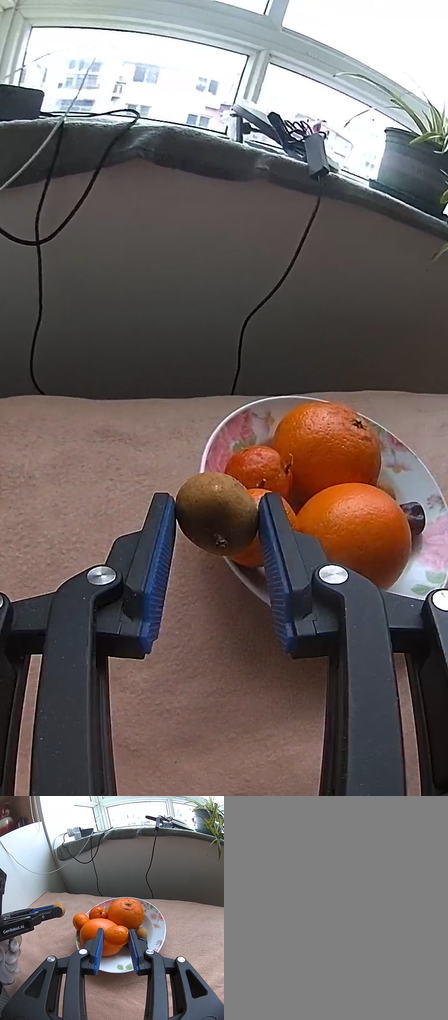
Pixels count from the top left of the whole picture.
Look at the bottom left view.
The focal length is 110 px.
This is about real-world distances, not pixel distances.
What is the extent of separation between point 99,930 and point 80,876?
456 mm

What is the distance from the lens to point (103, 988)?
0.465 ft

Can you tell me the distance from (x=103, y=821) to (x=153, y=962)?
4.072 feet

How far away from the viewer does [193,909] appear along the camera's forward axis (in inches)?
8.68

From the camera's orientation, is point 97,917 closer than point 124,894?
Yes

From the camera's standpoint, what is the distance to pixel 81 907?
0.320 m

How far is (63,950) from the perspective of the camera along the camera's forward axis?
8.55 inches

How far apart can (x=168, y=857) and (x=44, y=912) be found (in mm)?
387

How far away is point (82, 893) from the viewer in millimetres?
586

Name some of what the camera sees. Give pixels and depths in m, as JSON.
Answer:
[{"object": "small mandarin", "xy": [116, 936], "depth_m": 0.110}]

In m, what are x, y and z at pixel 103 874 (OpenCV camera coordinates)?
(-0.039, -0.143, 0.443)

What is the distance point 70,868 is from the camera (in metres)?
0.495

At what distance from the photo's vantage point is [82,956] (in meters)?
0.074

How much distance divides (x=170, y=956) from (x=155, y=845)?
331 mm

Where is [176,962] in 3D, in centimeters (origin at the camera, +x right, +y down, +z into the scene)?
(4.9, 4.3, 6.2)

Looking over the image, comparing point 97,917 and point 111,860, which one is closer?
point 97,917

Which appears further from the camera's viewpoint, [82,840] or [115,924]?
[82,840]

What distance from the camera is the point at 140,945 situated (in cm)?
8.8
